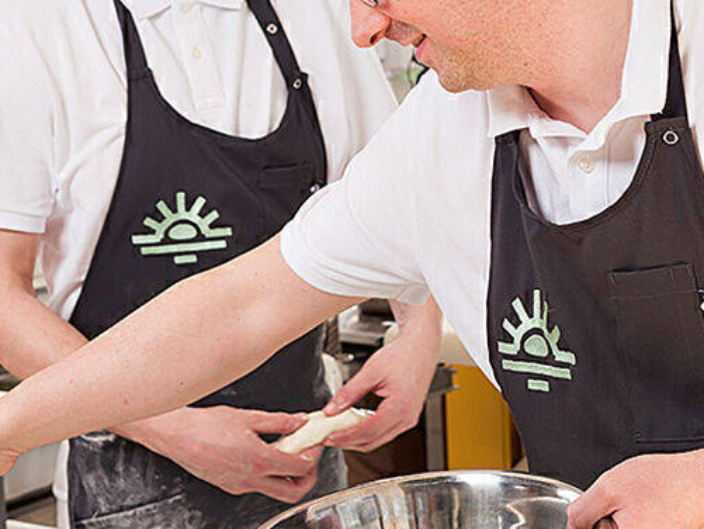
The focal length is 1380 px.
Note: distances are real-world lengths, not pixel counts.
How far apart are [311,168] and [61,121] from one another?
37cm

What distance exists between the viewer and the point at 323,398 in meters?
2.16

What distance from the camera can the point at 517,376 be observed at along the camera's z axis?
1354 millimetres

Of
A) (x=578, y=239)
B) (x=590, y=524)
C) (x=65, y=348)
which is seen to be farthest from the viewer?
(x=65, y=348)

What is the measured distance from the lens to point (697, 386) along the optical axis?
48.9 inches

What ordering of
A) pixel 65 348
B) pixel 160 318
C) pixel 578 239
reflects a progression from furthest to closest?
1. pixel 65 348
2. pixel 160 318
3. pixel 578 239

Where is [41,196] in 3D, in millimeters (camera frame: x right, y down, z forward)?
(-447, -99, 2000)

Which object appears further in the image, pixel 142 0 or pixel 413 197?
pixel 142 0

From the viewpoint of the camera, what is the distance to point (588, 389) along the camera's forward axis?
1.30m

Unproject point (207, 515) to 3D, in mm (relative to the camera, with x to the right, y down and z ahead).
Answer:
(-210, 364, 2030)

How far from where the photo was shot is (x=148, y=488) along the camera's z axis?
6.65 ft

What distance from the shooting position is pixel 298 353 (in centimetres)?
209

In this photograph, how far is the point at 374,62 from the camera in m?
2.14

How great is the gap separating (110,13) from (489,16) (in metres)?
1.00

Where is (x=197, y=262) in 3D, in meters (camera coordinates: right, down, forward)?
(-0.22, 0.00, 2.01)

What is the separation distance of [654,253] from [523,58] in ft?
0.68

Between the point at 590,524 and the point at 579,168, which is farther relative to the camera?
the point at 579,168

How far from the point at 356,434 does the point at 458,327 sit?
567mm

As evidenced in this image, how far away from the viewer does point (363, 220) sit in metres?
1.45

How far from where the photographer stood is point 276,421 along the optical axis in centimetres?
191

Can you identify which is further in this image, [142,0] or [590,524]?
[142,0]

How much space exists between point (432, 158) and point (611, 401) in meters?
0.31

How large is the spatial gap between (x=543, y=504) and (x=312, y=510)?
20 cm
